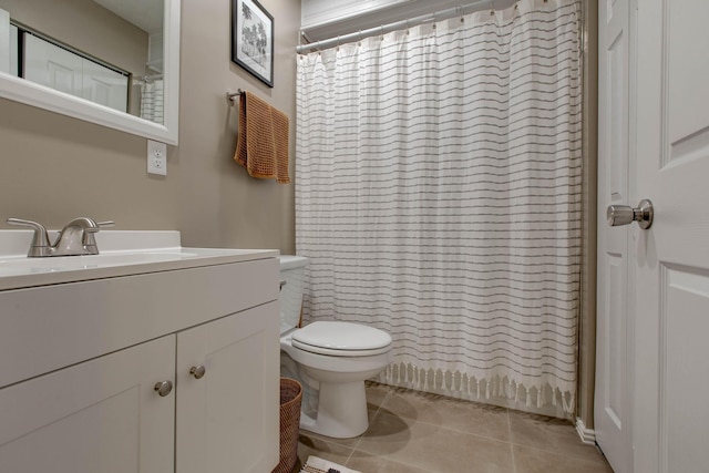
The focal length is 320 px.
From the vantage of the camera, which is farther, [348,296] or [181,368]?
[348,296]

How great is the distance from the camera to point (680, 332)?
48 cm

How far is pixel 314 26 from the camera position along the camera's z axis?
202 cm

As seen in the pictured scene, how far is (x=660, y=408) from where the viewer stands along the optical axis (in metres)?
0.53

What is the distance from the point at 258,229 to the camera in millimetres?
1708

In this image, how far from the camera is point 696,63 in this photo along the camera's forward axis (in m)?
0.46

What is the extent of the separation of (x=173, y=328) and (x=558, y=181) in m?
1.62

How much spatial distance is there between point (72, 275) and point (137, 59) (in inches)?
37.8

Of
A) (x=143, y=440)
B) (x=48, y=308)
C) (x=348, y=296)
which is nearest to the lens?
(x=48, y=308)

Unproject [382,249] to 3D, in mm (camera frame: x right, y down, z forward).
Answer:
(162, 76, 1814)

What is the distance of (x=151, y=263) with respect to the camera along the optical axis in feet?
1.99

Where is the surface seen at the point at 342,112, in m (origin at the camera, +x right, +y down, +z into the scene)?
(-0.07, -0.75, 1.90)

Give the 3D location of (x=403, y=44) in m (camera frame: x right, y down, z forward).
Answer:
(0.28, -1.07, 1.77)

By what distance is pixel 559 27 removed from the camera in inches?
58.1

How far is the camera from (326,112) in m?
1.97

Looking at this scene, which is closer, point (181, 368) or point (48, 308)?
point (48, 308)

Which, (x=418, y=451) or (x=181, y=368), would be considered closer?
(x=181, y=368)

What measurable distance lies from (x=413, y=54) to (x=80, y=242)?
171 centimetres

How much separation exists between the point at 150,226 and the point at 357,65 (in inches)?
56.7

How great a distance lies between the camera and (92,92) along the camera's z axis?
3.17ft

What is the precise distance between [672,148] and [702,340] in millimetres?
305

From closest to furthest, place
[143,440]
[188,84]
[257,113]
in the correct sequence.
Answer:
[143,440], [188,84], [257,113]

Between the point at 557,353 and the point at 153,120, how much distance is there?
77.2 inches
